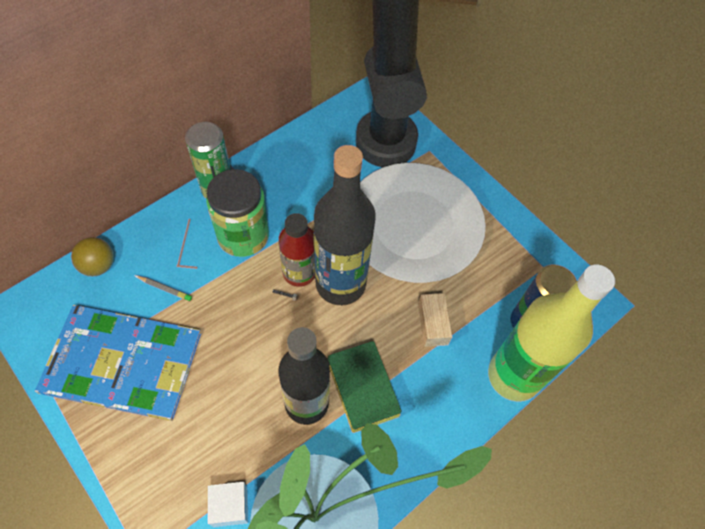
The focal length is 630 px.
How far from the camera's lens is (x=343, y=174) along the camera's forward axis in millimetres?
666

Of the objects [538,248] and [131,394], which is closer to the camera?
[131,394]

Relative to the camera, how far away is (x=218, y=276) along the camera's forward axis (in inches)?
36.46

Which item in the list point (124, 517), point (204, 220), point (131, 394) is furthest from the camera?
point (204, 220)

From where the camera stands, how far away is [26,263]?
120.2cm

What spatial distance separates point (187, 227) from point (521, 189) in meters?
1.29

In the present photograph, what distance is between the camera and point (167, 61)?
1.07 m

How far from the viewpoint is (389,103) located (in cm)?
90.3

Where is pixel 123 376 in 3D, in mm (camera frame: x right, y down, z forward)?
(-305, 150, 834)

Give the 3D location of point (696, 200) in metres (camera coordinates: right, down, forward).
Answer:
(1.088, -0.202, 1.977)

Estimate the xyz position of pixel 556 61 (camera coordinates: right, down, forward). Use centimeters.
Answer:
(73.0, -72.7, 223.8)

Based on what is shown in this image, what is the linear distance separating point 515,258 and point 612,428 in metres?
0.90

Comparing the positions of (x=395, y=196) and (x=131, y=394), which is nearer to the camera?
(x=131, y=394)

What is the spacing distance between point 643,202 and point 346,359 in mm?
1487

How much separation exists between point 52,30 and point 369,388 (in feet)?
2.22

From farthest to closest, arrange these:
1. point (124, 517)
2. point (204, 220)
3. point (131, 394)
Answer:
point (204, 220) > point (131, 394) > point (124, 517)

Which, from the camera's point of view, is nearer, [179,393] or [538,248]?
[179,393]

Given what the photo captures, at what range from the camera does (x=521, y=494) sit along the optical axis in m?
1.54

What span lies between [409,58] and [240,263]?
1.252 feet

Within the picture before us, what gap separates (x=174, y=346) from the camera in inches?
33.71

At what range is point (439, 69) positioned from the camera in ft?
7.20

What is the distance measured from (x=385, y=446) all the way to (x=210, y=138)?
55.5cm

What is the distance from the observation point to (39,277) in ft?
3.00
